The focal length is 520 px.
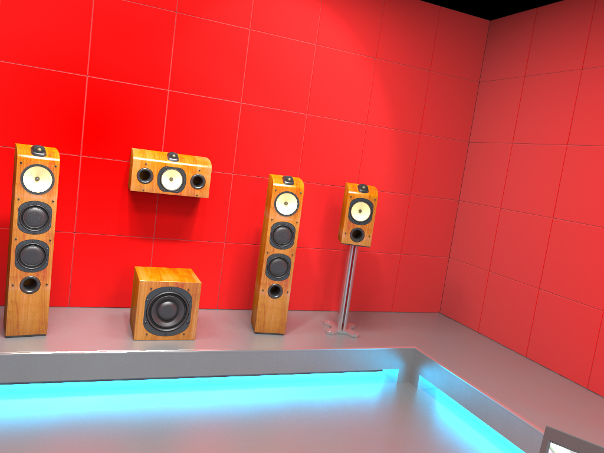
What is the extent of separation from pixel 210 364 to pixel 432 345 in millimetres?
1584

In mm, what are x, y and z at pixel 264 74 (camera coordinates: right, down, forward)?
(-264, -1070, 3685)

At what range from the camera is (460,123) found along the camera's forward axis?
14.3 feet

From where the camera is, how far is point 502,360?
141 inches

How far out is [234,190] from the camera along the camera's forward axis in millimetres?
3743

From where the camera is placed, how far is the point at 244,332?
343cm

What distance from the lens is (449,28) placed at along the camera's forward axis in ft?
13.7

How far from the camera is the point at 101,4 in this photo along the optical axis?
10.6 feet

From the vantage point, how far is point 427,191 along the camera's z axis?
14.3ft

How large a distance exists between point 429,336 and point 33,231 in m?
2.74

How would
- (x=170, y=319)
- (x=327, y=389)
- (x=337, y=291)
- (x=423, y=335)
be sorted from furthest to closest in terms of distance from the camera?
(x=337, y=291)
(x=423, y=335)
(x=327, y=389)
(x=170, y=319)

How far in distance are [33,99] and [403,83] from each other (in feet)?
8.61

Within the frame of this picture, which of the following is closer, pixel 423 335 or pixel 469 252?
pixel 423 335

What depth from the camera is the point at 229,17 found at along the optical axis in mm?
3532

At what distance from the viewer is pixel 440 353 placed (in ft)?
11.6

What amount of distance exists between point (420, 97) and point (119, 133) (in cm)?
231

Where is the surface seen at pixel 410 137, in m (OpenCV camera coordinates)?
(0.88, -0.71, 4.21)

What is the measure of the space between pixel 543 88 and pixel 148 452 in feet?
11.3

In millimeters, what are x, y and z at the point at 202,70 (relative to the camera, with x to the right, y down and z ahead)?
(-670, -1051, 3524)

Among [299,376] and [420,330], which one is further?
[420,330]

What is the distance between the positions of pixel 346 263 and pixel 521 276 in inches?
50.8

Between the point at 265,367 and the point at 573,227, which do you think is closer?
the point at 265,367

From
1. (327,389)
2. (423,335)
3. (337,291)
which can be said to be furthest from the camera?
(337,291)
